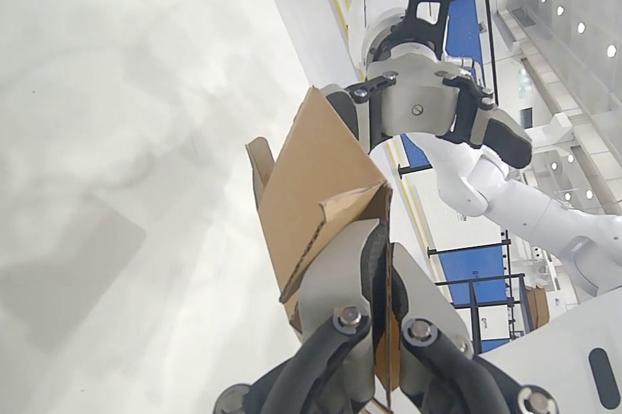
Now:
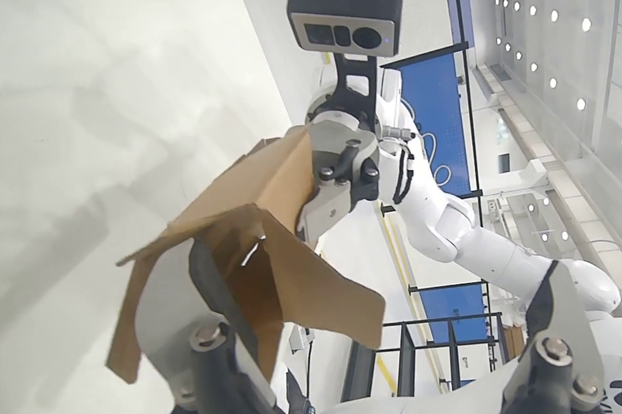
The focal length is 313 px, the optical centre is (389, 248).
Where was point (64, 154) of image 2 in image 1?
[61, 108]
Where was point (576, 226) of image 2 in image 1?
[602, 184]
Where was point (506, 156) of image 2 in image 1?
[529, 110]
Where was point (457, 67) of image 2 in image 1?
[478, 12]
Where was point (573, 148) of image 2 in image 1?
[602, 99]
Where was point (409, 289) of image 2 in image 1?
[428, 252]
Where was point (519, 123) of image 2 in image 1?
[544, 74]
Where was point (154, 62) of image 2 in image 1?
[153, 3]
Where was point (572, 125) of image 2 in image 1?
[602, 74]
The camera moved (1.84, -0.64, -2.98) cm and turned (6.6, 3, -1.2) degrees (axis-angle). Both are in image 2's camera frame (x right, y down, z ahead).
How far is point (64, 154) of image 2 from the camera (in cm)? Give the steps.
Same point in image 1: (61, 108)
Lens distortion: too large to triangulate
Depth by eye ~ 23.4 cm
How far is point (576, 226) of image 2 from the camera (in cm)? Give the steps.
Same point in image 1: (602, 184)
Lens distortion: too large to triangulate
Depth by eye ~ 534.7 cm
